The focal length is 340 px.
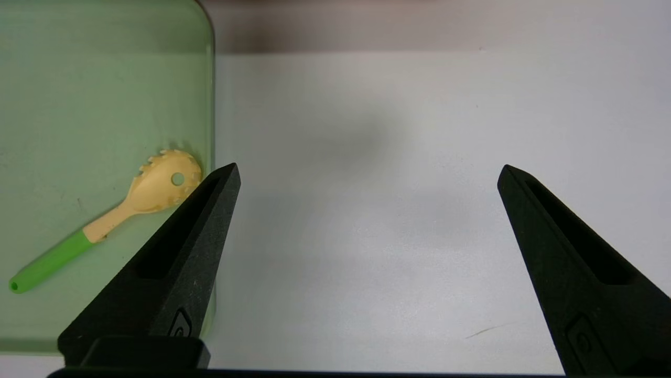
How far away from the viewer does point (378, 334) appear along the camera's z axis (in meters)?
0.255

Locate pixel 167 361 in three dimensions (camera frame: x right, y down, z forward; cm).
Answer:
(-2.8, 2.7, 5.4)

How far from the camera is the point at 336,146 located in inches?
9.99

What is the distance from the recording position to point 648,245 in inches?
9.68

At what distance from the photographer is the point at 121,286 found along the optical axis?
7.0 centimetres

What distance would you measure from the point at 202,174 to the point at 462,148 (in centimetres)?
19.4

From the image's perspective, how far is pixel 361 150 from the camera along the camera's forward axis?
25.3cm

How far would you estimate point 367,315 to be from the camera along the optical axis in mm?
255

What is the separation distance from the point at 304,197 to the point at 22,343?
0.247 meters

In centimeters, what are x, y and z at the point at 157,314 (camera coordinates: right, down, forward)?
(-3.5, 2.4, 6.5)

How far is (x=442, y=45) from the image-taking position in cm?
25.0

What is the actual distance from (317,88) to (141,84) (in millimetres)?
134

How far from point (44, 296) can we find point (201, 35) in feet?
0.770

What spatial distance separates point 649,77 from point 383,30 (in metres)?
0.195

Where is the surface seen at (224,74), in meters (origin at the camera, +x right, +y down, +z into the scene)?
(-0.086, -0.088, 0.256)

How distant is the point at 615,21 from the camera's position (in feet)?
0.803

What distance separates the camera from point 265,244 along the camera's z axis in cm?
25.7

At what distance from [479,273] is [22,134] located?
36.3 centimetres
